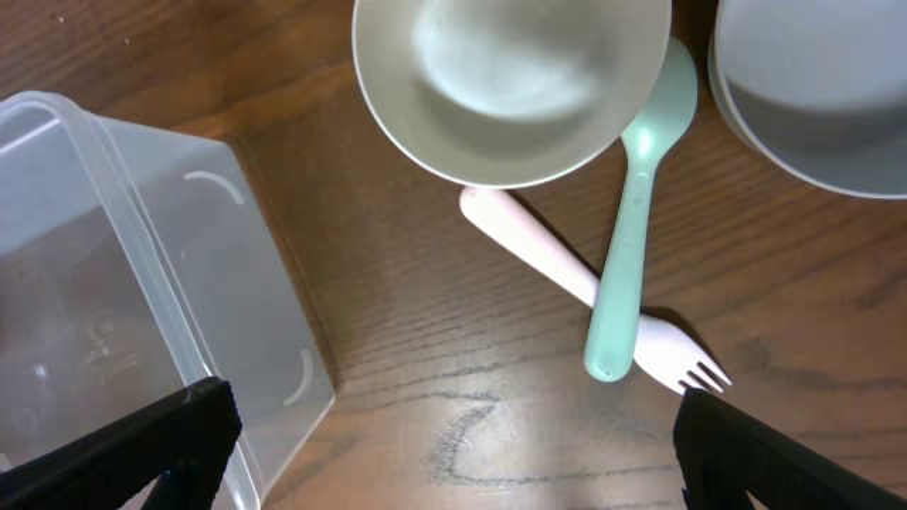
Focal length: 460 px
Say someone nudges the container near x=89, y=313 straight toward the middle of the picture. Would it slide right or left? right
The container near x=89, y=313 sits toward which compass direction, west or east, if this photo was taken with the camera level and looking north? west
